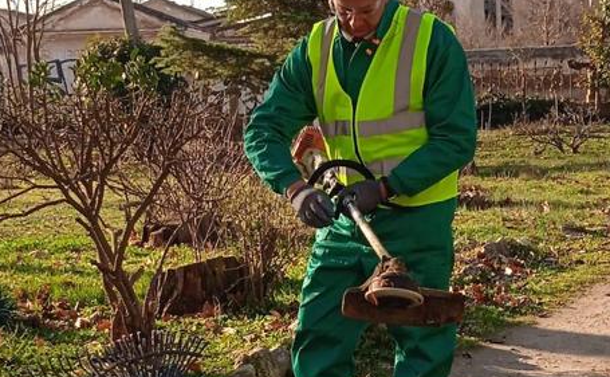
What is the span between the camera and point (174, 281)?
28.5 ft

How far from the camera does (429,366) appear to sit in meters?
4.51

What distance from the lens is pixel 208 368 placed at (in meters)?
6.86

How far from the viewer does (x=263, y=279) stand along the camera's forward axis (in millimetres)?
8910

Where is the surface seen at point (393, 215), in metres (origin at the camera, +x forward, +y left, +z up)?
(4.60, -0.33, -0.10)

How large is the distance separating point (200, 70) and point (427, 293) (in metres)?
17.0

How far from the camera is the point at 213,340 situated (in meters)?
7.79

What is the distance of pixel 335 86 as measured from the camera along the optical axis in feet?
15.4

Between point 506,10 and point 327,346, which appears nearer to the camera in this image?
point 327,346

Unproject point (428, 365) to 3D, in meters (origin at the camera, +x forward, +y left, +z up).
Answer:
(4.52, -0.45, -0.65)

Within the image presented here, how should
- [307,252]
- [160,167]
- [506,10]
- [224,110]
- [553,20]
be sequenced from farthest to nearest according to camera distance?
[506,10] → [553,20] → [224,110] → [307,252] → [160,167]

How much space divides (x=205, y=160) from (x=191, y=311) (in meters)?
1.59

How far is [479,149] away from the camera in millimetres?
24136

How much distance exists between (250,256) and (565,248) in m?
4.00

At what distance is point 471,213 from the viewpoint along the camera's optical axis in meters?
14.4

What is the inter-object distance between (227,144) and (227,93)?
342 cm

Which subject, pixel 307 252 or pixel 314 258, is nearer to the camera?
pixel 314 258

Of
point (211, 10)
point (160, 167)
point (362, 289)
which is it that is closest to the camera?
point (362, 289)

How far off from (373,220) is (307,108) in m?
0.56

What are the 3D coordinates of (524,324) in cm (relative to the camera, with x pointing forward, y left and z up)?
(872, -156, -96)

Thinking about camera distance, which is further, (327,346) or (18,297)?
(18,297)

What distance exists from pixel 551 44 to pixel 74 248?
28028 millimetres

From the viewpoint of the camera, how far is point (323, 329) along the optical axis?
4606mm
